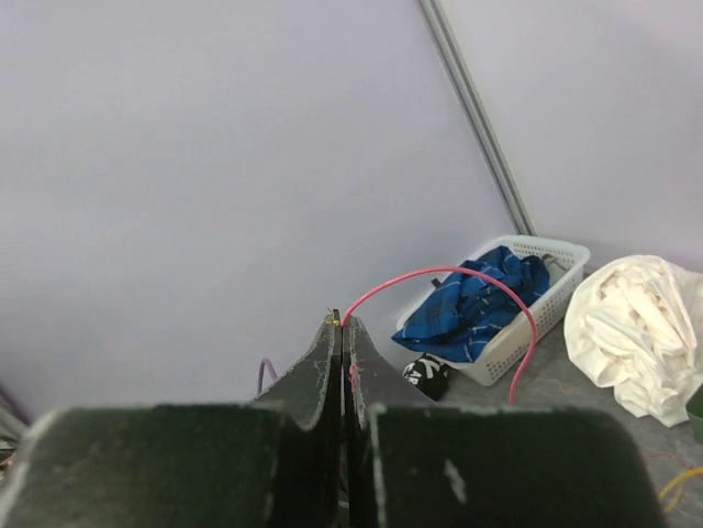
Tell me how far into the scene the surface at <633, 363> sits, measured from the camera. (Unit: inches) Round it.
Maybe 25in.
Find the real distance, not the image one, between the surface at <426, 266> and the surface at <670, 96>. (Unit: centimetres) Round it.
About 52cm.
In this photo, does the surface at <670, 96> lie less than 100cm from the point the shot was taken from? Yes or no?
Yes
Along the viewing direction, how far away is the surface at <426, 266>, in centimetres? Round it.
About 96cm.
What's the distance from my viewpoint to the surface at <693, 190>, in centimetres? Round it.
It's about 64cm away.
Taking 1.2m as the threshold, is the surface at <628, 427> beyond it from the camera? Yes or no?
No
